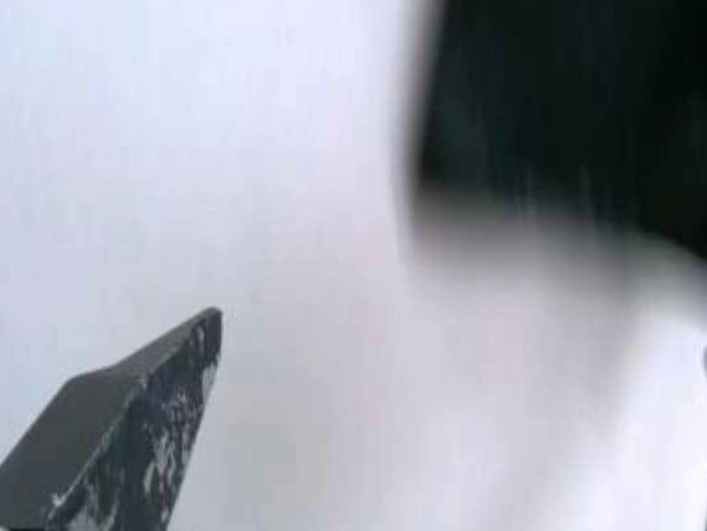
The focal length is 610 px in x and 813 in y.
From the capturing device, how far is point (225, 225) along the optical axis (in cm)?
37.9

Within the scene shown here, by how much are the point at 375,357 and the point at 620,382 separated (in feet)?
0.55

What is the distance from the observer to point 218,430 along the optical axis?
0.42 metres

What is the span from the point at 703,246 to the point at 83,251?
0.37 m

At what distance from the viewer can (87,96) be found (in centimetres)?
36.2

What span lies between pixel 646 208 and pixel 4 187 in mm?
375

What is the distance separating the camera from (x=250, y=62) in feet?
1.15

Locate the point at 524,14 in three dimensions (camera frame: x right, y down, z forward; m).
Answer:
(0.091, -0.099, 0.320)

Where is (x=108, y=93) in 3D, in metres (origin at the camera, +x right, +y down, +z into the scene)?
(-0.136, -0.071, 0.361)

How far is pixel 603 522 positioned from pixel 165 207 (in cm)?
34.3

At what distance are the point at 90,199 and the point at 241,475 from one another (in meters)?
0.17

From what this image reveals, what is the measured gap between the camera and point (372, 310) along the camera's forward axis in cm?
39.0

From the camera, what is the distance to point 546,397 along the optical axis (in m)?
0.40

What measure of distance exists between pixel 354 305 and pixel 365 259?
0.03 metres

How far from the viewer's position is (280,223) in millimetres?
377

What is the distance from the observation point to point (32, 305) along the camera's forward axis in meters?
0.40

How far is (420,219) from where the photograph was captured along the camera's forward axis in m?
0.37

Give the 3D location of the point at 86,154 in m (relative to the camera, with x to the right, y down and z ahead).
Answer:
(-0.153, -0.047, 0.371)
